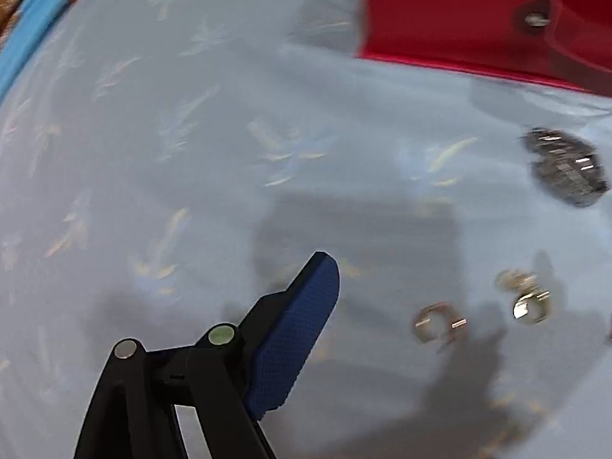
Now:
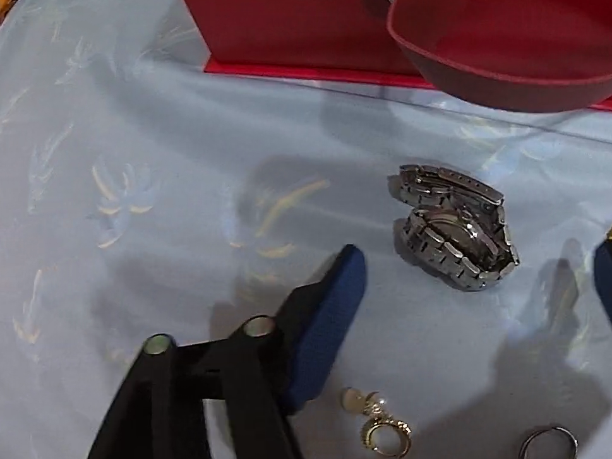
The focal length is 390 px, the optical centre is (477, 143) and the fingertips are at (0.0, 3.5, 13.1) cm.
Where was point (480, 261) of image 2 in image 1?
[588, 184]
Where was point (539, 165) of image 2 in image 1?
out of view
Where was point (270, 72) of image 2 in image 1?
[416, 61]
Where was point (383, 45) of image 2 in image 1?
[515, 50]
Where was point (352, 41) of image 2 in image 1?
[489, 45]
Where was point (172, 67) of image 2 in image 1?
[323, 51]
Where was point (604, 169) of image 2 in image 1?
out of view
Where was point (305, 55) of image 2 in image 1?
[448, 51]
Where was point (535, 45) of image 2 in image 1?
[611, 56]
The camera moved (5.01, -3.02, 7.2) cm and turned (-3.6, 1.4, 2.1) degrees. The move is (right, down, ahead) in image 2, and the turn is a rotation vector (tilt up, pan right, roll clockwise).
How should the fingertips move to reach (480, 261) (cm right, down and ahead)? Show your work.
Same point in image 1: (588, 184)
Lens distortion: small
With the camera's turn undone = (588, 184) rotated by (3.6, -1.4, -2.1) degrees = (578, 155)
Parallax in y = 155 − 261 = -106 px
Pixels from centre = 155 − 143 = 12 px
Depth = (focal length × move down − pixels from centre × move ahead) / parallax = (390 × (-3.02) − 12 × 7.2) / (-106) = (-1177.8 − 86.4) / (-106) = -1264.2 / (-106) = 11.9 cm
Right of the camera ≈ 0.1 cm
Down from the camera ≈ 3.8 cm
From the fingertips = (right, down, depth) − fingertips = (0.1, 3.8, 11.9) − (0.0, 3.5, 13.1) = (0.1, 0.3, -1.2) cm
If I closed now, would that point be between the fingertips? yes
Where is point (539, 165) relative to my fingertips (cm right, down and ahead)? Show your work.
Same point in image 1: out of view, so can't triangulate
Depth by eye ≈ 14.9 cm
Right of the camera = (x − centre x) × depth / focal length = (539 − 477) × 14.9 / 390 = 2.4 cm
Down from the camera = (y − centre y) × depth / focal length = (165 − 143) × 14.9 / 390 = 0.8 cm
From the fingertips = (right, down, depth) − fingertips = (2.4, 0.8, 14.9) − (0.0, 3.5, 13.1) = (2.4, -2.7, 1.8) cm
If I closed now, would that point be between the fingertips? no
